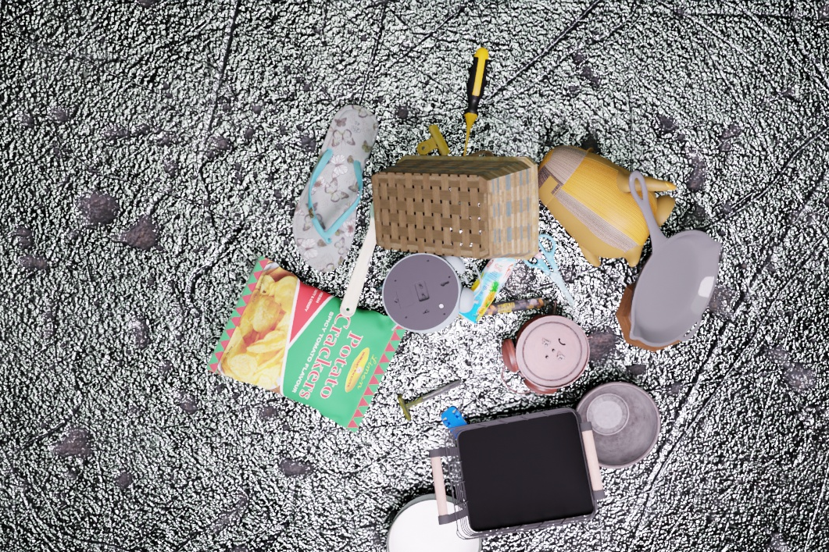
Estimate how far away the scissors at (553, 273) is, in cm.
118.1
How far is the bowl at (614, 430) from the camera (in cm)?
118.8
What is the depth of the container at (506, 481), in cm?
107.7
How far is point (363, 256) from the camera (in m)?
1.115
